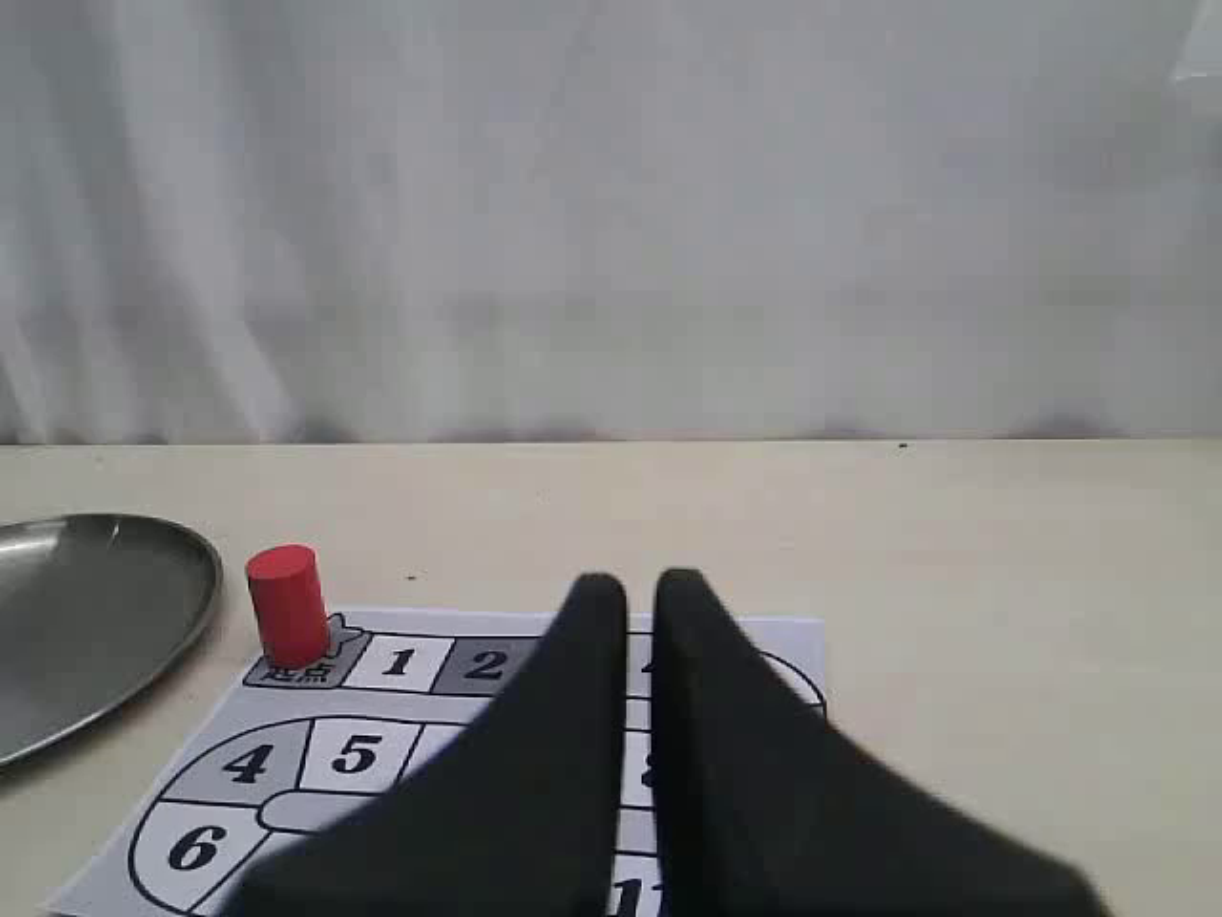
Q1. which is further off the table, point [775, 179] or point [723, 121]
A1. Point [723, 121]

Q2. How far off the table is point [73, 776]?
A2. 0.0 cm

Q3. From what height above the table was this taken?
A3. 30.0 cm

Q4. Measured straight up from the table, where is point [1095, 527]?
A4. 0.0 cm

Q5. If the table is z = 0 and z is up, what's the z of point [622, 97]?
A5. 25.5 cm

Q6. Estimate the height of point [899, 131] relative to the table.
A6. 22.6 cm

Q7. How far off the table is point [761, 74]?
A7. 26.6 cm

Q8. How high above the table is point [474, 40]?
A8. 29.5 cm

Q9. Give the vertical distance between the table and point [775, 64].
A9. 27.2 cm

